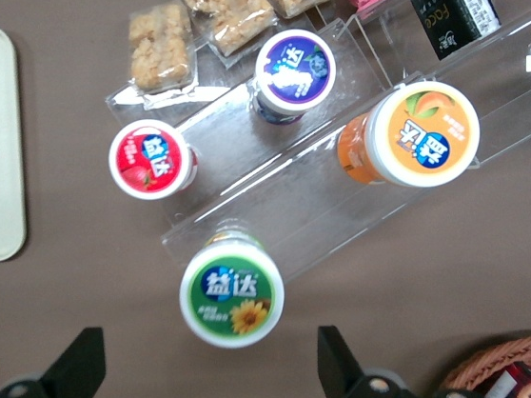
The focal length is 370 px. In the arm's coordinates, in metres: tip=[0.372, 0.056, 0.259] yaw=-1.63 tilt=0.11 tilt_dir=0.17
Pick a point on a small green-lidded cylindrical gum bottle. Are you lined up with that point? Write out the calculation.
Small green-lidded cylindrical gum bottle: pixel (231, 294)
Going straight down, the gripper lands at: (220, 306)
Gap right in the image ≈ 0.006 m
Gap up in the image ≈ 0.006 m
Image right, in the arm's axes = (cos(yaw), sin(yaw)) = (cos(-1.63), sin(-1.63)) = (-0.059, -0.998)
Image up, in the arm's axes = (-sin(yaw), cos(yaw)) = (0.998, -0.059)
Move = gap right * image right + gap up * image up = 0.006 * (-0.059, -0.998) + 0.006 * (0.998, -0.059) = (0.006, -0.006) m
New position = tip + move = (0.372, 0.056) + (0.006, -0.006) = (0.378, 0.050) m
Distance to move = sqrt(0.006^2 + (-0.006)^2) = 0.008 m
Lined up (within 0.02 m)? 0.008 < 0.02, so yes
